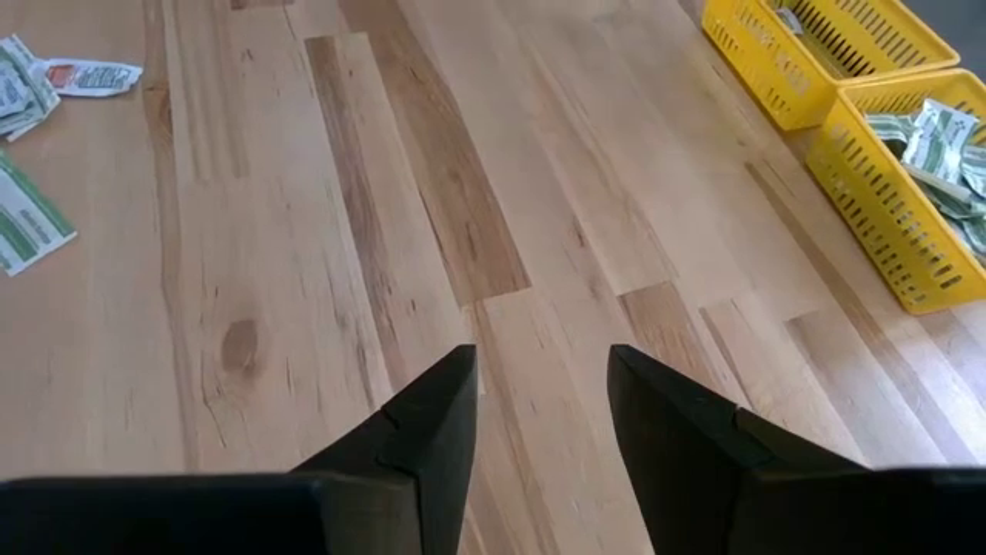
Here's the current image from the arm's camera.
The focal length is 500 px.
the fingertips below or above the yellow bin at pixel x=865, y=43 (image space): below
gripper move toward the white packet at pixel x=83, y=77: 277 mm left / 66 mm up / 239 mm forward
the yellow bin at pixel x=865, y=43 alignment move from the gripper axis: 266 mm right / 92 mm up
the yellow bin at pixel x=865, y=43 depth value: 382 mm
